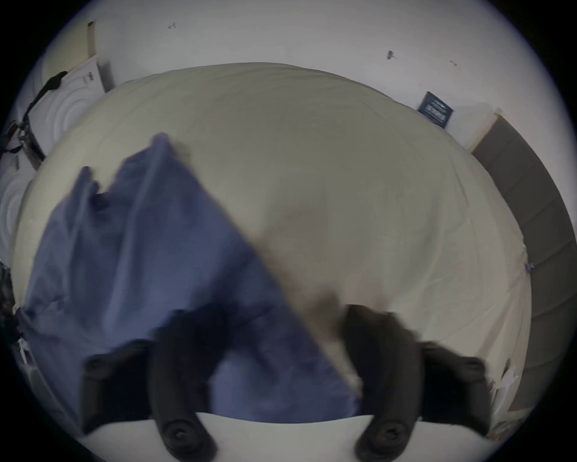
<question>Which of the point at [405, 174] or the point at [189, 309] is the shorter distance from the camera?</question>
<answer>The point at [189, 309].</answer>
<question>Less than 20 centimeters between the lens and the point at [280, 292]?</question>
<answer>Yep.</answer>
<question>If I drew a straight line from the point at [385, 165] to the point at [300, 137], how long would it be?</question>
<answer>About 11.1 centimeters.</answer>
<question>The point at [385, 278] closer than 8 centimeters to the lens?</question>
<answer>Nope.</answer>
<question>Please determine whether the point at [397, 114] is closer to the camera than the point at [300, 137].</question>
<answer>Nope.</answer>
